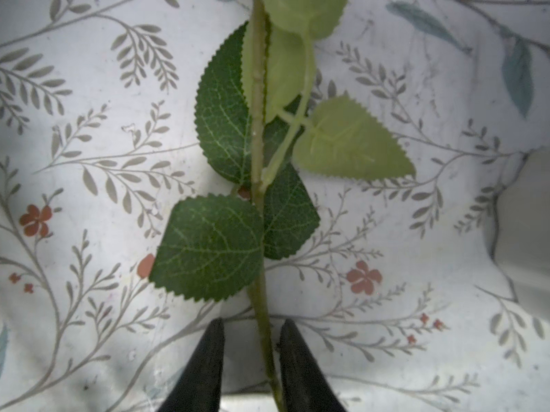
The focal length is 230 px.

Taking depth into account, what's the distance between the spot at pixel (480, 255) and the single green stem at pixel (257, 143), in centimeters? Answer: 11.1
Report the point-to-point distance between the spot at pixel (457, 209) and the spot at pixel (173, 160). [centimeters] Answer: 12.7
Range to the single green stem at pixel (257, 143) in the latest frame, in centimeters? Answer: 8.1
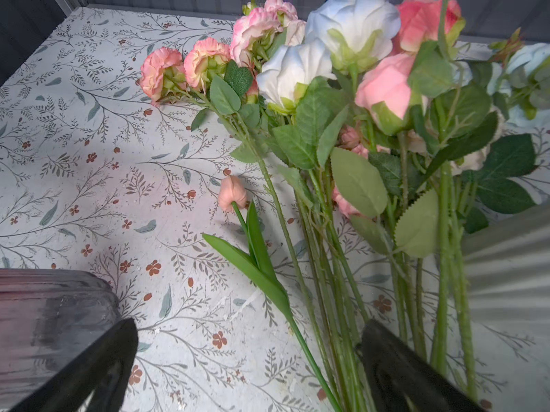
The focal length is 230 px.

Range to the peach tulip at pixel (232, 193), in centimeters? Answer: 24.6
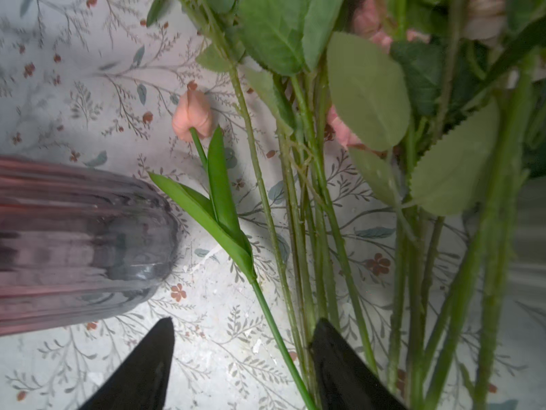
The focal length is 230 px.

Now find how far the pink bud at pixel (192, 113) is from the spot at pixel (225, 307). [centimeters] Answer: 14.9
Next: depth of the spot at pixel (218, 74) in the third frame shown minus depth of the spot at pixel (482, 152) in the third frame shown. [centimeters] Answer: 9.6
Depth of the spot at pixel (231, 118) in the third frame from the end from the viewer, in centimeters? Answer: 8.3
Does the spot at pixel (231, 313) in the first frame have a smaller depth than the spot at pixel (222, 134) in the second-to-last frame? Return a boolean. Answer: true
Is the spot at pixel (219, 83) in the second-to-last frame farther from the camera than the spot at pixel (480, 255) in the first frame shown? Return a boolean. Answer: true
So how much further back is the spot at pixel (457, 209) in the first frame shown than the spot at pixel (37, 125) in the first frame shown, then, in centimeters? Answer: 2.7
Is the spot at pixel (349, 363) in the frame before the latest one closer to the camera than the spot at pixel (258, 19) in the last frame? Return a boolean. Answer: false
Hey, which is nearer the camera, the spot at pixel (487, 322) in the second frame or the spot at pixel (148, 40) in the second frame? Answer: spot at pixel (487, 322) in the second frame
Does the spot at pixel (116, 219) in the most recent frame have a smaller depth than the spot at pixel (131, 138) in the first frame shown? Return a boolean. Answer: false
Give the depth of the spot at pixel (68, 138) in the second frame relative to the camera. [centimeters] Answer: 32.7
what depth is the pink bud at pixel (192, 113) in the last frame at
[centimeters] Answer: 17.3
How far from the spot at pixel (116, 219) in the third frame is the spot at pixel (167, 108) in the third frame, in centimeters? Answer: 13.2
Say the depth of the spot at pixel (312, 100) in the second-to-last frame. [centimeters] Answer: 22.4
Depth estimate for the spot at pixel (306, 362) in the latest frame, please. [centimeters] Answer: 16.2
